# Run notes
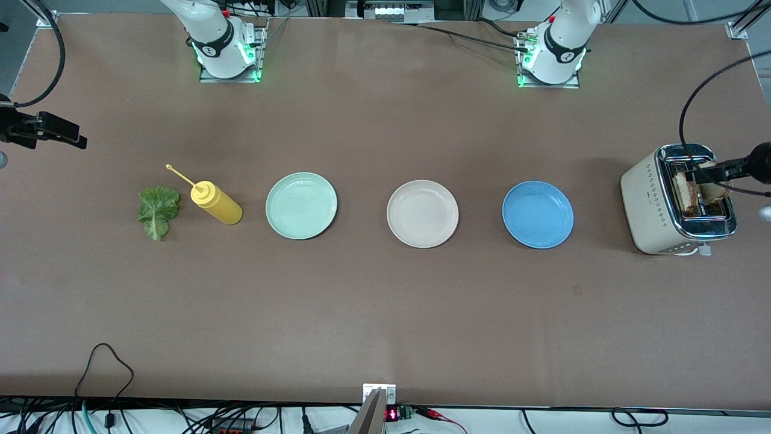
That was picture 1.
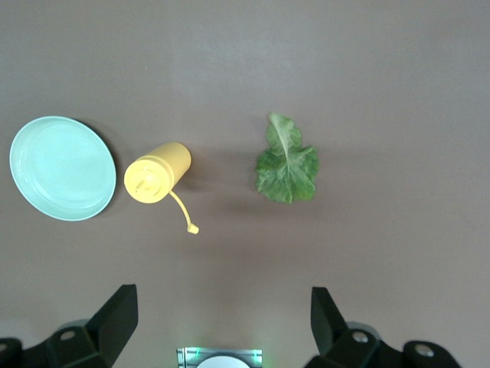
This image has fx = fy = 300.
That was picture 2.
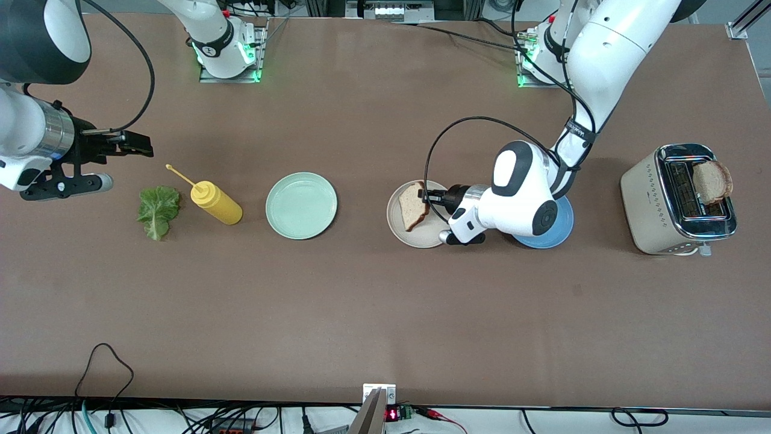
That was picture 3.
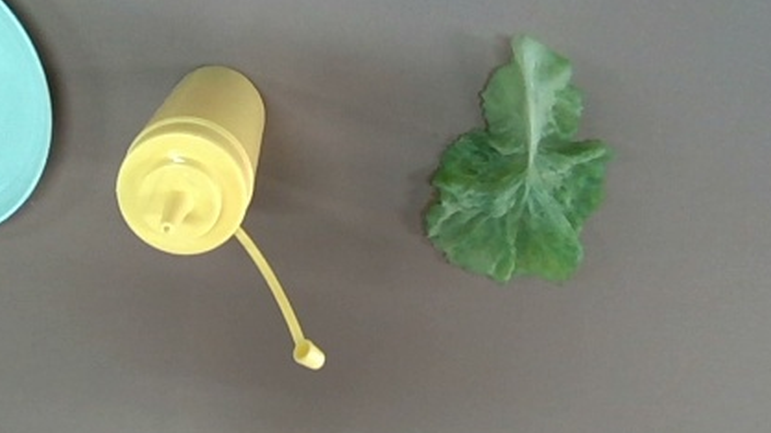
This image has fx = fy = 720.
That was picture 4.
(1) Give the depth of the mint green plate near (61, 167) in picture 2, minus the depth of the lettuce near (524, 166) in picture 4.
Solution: 0.094 meters
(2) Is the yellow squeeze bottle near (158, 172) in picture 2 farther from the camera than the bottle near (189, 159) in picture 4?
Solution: Yes
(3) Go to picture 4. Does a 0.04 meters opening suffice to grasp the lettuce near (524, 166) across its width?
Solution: No
